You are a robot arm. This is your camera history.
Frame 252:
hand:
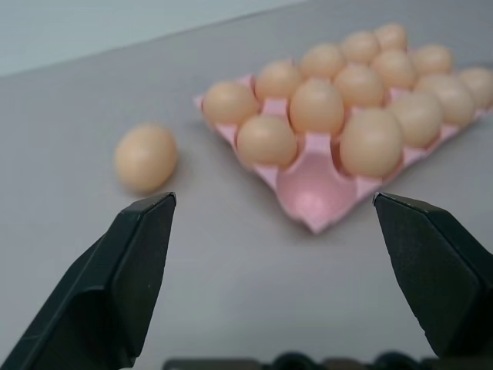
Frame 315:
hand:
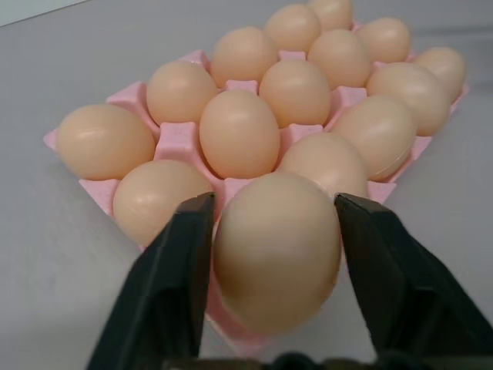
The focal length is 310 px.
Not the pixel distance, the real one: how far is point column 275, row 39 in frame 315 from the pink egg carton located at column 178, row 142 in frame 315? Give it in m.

0.099 metres or so.

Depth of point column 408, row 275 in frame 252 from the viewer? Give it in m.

That's 0.083 metres.

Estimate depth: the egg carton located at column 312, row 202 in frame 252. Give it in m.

That's 0.187 metres.

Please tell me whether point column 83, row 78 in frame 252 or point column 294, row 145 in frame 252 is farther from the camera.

Point column 83, row 78 in frame 252 is more distant.

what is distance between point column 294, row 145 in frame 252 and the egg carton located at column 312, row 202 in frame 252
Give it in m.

Close to 0.038 metres.

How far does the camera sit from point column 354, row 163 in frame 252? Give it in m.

About 0.190 metres from the camera.

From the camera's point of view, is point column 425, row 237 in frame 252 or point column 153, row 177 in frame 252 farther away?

Point column 153, row 177 in frame 252 is the farther one.

